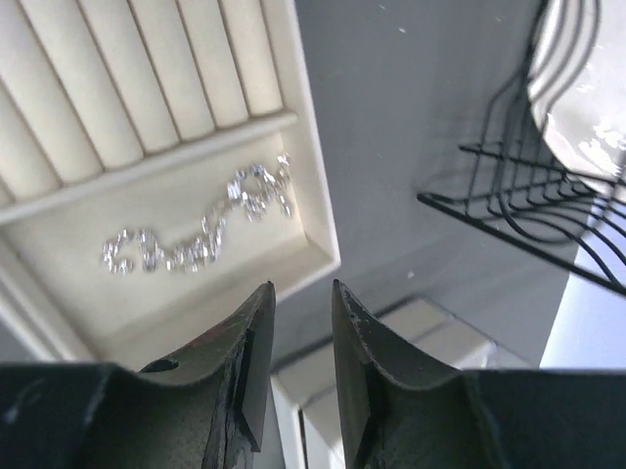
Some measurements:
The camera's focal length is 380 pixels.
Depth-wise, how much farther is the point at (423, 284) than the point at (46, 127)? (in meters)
0.186 metres.
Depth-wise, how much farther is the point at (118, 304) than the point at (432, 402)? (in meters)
0.131 metres.
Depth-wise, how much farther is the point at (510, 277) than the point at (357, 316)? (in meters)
0.290 metres.
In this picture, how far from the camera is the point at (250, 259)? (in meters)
0.202 metres.
